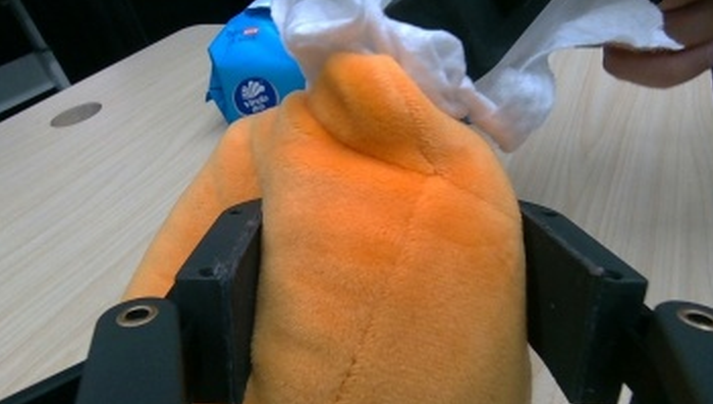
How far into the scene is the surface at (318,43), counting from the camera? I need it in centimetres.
Approximately 9.5cm
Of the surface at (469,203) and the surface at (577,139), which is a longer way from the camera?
The surface at (577,139)
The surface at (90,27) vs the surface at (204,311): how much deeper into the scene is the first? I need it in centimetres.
Approximately 153.2cm
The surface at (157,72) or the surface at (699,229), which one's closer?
The surface at (699,229)
